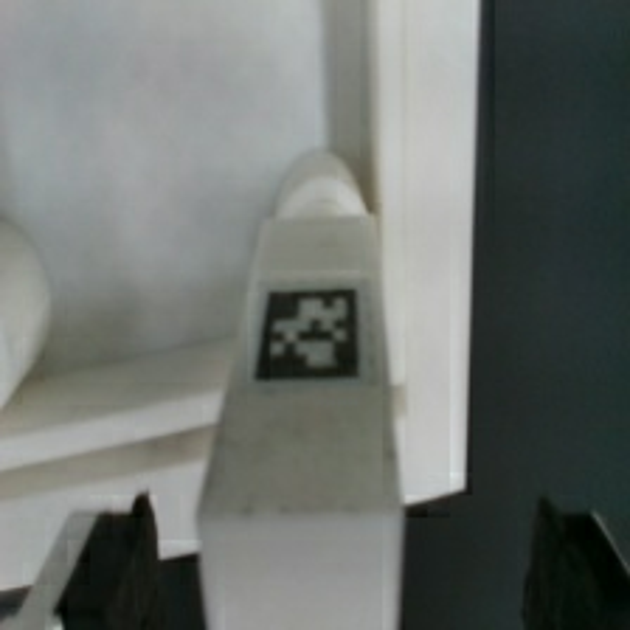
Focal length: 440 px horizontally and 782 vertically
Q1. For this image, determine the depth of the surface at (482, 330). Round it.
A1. 7in.

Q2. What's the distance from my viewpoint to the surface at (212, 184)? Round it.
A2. 6in.

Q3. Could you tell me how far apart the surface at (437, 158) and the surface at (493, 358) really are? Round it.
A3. 3in.

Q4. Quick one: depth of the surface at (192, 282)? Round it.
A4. 6in.

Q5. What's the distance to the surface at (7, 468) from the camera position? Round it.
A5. 6in.

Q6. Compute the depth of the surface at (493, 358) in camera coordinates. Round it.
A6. 7in.

